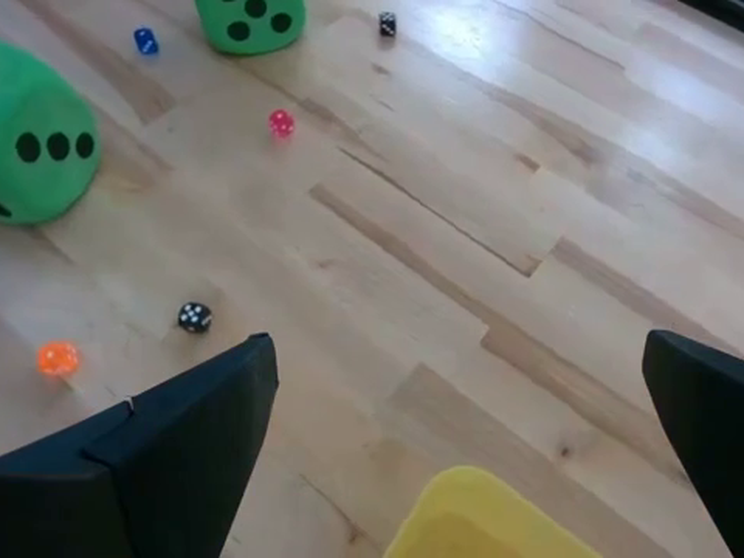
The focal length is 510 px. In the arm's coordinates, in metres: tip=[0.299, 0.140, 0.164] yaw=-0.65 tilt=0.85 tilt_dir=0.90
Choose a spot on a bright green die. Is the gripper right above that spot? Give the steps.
Bright green die: at (14, 121)
Spot straight below the gripper: (439, 469)
Offset right in the picture ~ -0.233 m
Offset up in the picture ~ 0.164 m
Picture right, in the arm's axes = (cos(yaw), sin(yaw)) = (cos(-0.65), sin(-0.65)) = (0.796, -0.605)
Picture up, in the arm's axes = (-sin(yaw), cos(yaw)) = (0.605, 0.796)
Move = offset right * picture right + offset up * picture up = -0.233 * (0.796, -0.605) + 0.164 * (0.605, 0.796) = (-0.086, 0.272) m
Goal = tip + move = (0.299, 0.140) + (-0.086, 0.272) = (0.213, 0.412) m
Length of the move = sqrt((-0.086)**2 + 0.272**2) = 0.285 m
Lined up (within 0.02 m)? 0.285 >= 0.02, so no
